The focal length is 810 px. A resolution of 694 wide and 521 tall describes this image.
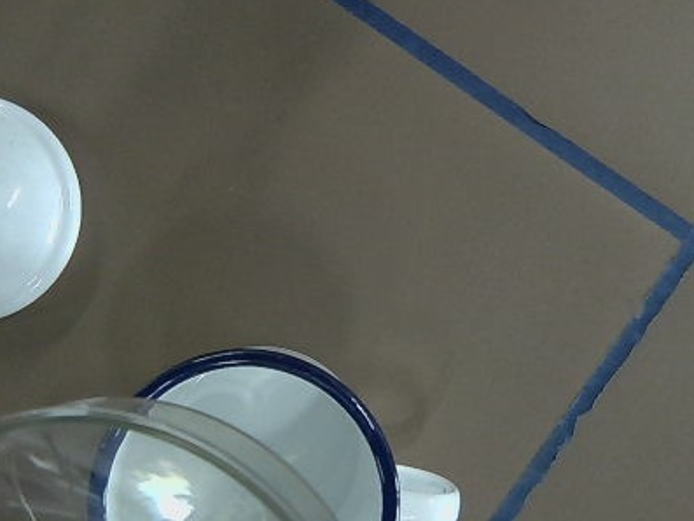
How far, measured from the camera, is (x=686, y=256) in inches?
15.68

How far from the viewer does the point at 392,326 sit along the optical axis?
1.291ft

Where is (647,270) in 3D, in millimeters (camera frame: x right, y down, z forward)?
(145, 5, 398)

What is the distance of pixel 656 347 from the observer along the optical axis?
39.7 cm

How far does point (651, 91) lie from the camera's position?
0.40m

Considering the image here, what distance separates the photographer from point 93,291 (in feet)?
1.28

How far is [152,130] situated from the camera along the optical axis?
0.39 metres

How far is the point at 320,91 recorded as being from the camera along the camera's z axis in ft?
1.30

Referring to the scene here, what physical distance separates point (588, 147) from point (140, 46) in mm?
223

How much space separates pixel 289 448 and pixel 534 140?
0.641 ft

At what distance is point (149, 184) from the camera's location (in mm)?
392

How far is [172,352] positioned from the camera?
0.39 m

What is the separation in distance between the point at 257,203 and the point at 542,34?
0.16 meters

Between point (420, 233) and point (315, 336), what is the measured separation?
2.81 inches

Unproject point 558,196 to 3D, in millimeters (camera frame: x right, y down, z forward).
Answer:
(102, -31, 397)

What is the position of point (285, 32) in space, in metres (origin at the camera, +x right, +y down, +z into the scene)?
(-0.030, -0.111, 0.396)

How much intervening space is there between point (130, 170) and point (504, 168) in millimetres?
182

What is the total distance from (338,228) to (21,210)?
148 millimetres
